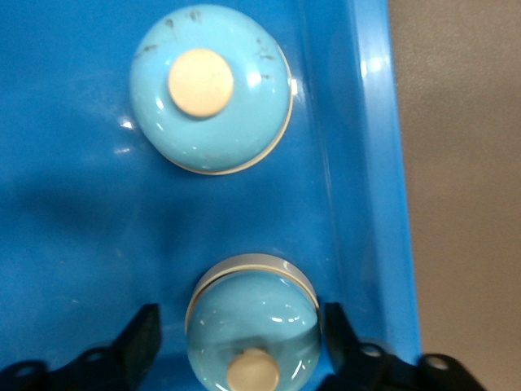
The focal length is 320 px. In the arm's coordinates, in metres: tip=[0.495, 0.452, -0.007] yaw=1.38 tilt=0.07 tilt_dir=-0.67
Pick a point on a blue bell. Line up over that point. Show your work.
Blue bell: at (253, 322)
Spot straight below the gripper: (241, 311)
Error right in the image ≈ 0.009 m
Error up in the image ≈ 0.019 m (measured parallel to the ground, though from here the point appears below the landing spot)
Image right, in the arm's axes = (cos(yaw), sin(yaw)) = (cos(1.38), sin(1.38)) = (0.190, 0.982)
Image up, in the arm's axes = (-sin(yaw), cos(yaw)) = (-0.982, 0.190)
Move = error right × image right + error up × image up = 0.009 × (0.190, 0.982) + 0.019 × (-0.982, 0.190) = (-0.017, 0.012) m
Target = tip + move = (0.495, 0.452) + (-0.017, 0.012) = (0.478, 0.464) m
Length of the move = √((-0.017)² + 0.012²) = 0.021 m
Lined up before the move (within 0.02 m)? 0.021 ≥ 0.02, so no
